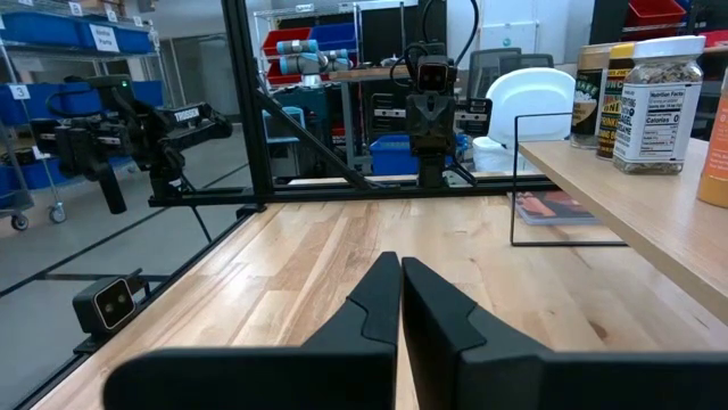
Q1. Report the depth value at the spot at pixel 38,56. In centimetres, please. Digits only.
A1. 323.4

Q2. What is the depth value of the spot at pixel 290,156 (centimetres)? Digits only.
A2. 285.8

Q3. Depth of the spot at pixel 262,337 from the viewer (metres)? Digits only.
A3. 0.380

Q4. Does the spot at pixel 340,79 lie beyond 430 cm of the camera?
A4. No.

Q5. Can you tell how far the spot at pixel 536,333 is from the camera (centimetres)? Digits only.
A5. 35.4

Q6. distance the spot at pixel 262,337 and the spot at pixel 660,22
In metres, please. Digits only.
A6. 3.883

